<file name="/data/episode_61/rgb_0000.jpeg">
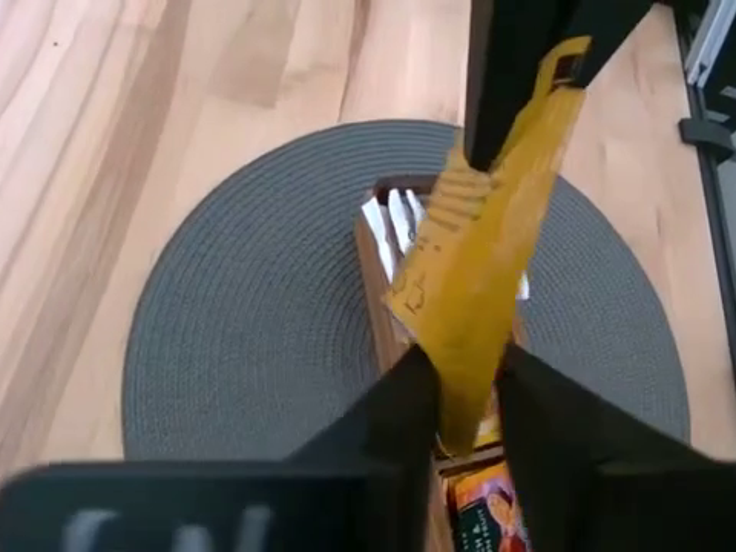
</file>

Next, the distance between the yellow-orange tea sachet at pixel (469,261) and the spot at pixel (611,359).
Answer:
0.305 metres
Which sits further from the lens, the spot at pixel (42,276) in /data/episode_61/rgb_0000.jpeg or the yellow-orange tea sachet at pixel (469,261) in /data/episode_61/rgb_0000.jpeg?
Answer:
The spot at pixel (42,276) in /data/episode_61/rgb_0000.jpeg
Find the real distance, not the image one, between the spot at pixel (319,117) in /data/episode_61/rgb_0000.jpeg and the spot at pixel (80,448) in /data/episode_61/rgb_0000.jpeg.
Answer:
0.257 metres
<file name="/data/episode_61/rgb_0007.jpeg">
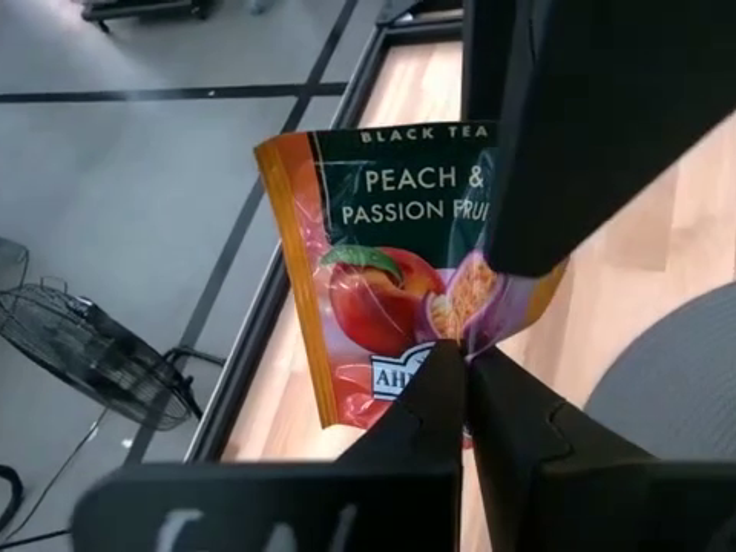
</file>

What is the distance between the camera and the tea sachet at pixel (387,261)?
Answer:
0.106 metres
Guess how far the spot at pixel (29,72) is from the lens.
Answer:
3.341 metres
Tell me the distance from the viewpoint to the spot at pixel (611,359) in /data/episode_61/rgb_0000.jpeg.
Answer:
0.341 metres
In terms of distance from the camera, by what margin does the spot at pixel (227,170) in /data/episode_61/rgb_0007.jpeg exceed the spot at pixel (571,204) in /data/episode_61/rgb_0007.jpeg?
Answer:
1.995 metres
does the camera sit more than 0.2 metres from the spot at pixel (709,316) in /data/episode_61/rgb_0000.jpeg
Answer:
Yes
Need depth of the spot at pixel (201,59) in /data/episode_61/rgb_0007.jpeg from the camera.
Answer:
2.561 metres
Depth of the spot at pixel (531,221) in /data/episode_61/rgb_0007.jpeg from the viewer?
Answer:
0.076 metres
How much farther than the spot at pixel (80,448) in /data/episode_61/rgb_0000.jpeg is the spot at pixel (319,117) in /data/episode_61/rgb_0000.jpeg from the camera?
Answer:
0.104 metres
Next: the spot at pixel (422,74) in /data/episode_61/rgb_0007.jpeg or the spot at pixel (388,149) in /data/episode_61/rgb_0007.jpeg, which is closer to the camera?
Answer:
The spot at pixel (388,149) in /data/episode_61/rgb_0007.jpeg
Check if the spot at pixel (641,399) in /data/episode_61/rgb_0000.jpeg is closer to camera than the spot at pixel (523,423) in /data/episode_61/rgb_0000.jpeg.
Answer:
No
